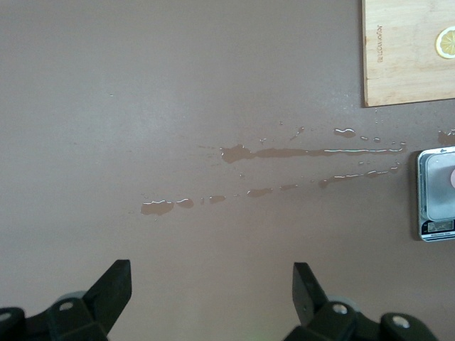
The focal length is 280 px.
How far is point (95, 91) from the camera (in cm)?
57.4
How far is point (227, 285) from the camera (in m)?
0.64
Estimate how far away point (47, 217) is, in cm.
62.0
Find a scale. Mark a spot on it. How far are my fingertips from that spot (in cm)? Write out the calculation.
Where the fingertips would meet: pixel (212, 277), depth ≈ 16.4 cm
Scale: pixel (435, 163), depth ≈ 55.5 cm
Forward = object depth − fingertip depth = 55.5 − 16.4 = 39.1 cm
Right of the fingertips ≈ 42.9 cm
Down from the fingertips ≈ -8.4 cm
Distance = √(forward² + right² + down²) = √(39.1² + 42.9² + (-8.4)²) = 58.6 cm
